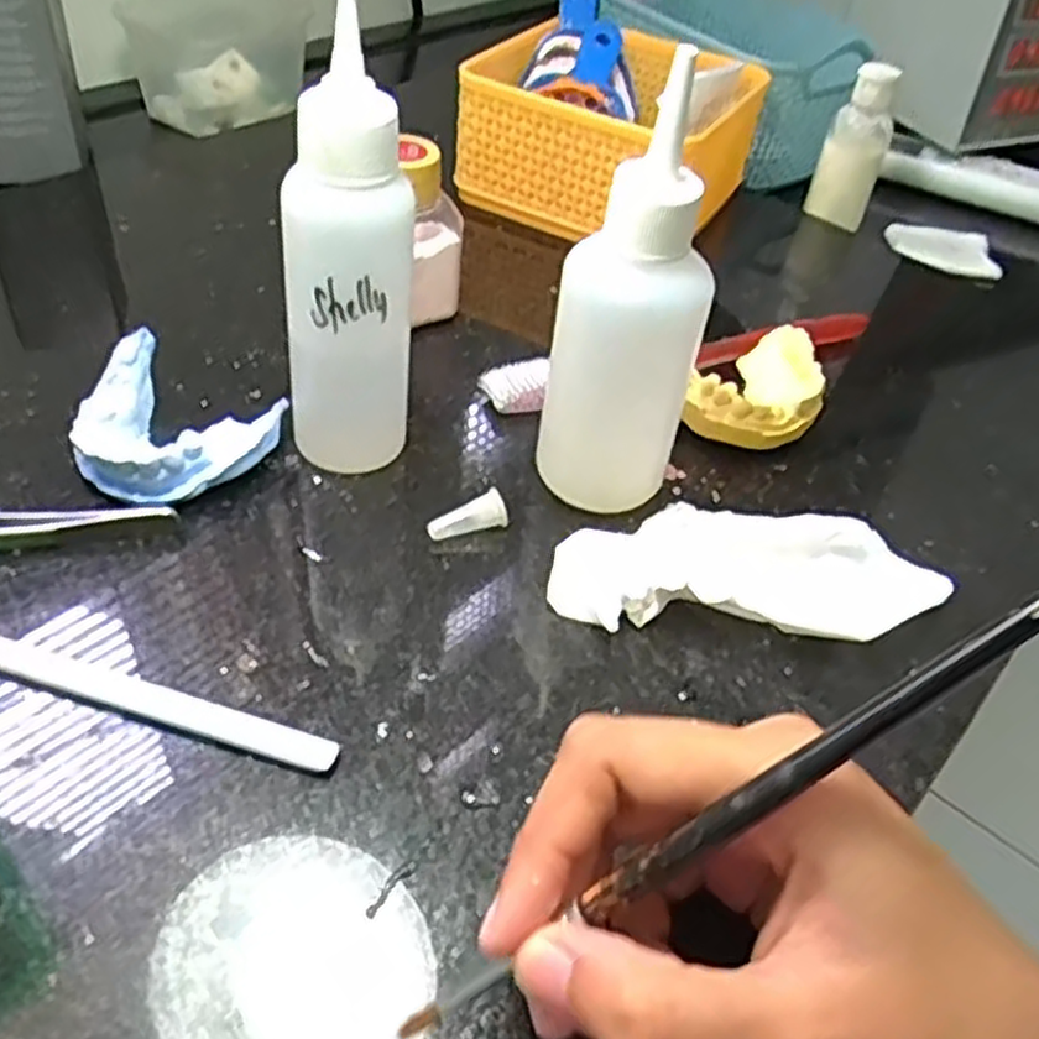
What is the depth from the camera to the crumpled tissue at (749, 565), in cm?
30.6
